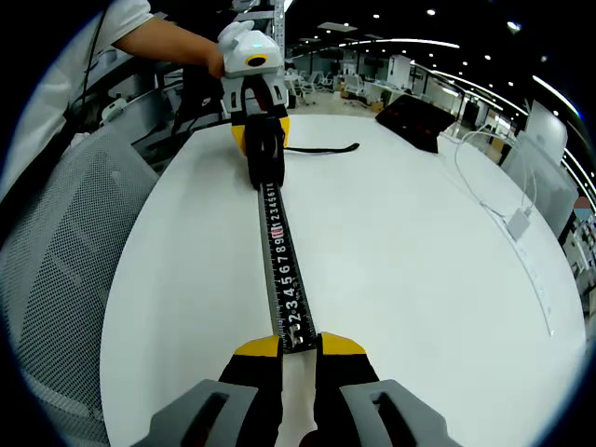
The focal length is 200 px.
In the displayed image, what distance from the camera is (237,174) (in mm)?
270

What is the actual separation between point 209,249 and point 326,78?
5.79 meters

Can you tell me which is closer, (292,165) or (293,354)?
(293,354)

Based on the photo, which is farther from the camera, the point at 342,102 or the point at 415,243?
the point at 342,102

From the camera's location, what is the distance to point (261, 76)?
0.722ft

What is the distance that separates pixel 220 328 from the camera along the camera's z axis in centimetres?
13.1

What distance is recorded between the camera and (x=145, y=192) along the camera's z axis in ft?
0.84

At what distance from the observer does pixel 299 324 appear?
0.401ft

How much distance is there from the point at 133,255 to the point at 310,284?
205mm

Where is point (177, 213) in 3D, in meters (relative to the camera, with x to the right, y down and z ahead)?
(-0.156, -0.028, 0.214)

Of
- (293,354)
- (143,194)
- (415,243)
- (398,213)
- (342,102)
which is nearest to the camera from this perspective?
(293,354)

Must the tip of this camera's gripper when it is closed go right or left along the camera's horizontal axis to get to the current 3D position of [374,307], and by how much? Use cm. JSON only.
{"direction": "right", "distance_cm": 5.6}

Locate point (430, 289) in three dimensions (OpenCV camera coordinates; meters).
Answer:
(0.123, 0.051, 0.153)

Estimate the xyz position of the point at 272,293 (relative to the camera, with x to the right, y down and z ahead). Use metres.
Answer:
(-0.022, 0.046, 0.150)

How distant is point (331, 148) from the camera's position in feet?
1.02

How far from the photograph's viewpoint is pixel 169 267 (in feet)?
0.54

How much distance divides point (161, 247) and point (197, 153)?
25.0cm

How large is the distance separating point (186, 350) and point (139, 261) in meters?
0.12

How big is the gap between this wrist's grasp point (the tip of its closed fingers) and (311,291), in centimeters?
3.4

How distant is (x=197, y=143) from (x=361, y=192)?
0.38m

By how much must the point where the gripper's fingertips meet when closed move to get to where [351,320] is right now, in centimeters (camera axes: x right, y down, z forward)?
(3.5, 0.4, 1.3)

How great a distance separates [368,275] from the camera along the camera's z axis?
16.5 centimetres

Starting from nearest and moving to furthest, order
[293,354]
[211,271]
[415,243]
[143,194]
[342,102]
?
[293,354] < [211,271] < [415,243] < [143,194] < [342,102]

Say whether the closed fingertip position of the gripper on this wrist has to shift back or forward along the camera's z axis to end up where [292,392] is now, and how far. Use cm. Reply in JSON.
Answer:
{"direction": "back", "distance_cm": 2.4}

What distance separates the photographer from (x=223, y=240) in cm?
18.7

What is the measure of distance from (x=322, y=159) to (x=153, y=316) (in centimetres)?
30.7

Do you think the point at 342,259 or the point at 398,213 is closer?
the point at 342,259
